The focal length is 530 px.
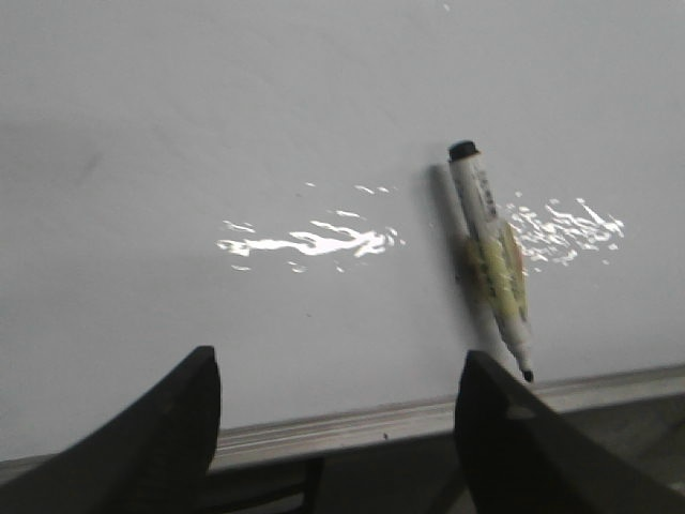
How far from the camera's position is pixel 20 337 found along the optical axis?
22.3cm

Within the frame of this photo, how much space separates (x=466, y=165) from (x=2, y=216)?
20.2cm

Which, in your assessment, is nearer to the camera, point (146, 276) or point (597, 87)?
point (146, 276)

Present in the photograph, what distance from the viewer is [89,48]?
0.741 feet

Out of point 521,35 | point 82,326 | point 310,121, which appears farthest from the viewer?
point 521,35

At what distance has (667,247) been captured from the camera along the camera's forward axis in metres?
0.32

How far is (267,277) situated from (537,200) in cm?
15.4

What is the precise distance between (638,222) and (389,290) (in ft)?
0.52

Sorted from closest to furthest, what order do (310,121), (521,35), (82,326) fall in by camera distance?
(82,326), (310,121), (521,35)

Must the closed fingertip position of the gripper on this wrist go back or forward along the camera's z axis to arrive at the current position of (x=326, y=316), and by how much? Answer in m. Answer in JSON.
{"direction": "forward", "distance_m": 0.145}

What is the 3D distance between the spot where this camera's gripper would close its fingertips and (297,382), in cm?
15.0

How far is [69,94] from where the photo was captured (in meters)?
0.22

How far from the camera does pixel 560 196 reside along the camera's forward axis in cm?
29.6

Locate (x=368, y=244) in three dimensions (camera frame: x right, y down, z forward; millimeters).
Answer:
(13, 5, 265)

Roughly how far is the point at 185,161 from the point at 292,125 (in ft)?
0.17

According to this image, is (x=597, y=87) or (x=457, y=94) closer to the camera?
(x=457, y=94)

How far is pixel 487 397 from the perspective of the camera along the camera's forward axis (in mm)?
97

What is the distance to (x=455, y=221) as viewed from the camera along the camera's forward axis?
279 mm

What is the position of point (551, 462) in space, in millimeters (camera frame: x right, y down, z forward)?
(29, 31, 74)

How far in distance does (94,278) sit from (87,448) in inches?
6.81

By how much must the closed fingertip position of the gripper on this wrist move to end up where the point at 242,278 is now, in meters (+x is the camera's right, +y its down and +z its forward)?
(-0.047, -0.013, 0.132)

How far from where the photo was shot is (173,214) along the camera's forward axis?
0.24 metres

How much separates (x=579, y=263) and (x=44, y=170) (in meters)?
0.28

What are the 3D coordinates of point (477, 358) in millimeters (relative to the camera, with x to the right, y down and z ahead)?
(28, 25, 109)

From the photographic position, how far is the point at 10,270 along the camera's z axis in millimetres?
221

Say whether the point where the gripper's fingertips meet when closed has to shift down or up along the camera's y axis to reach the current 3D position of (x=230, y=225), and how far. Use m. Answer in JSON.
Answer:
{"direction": "up", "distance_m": 0.038}
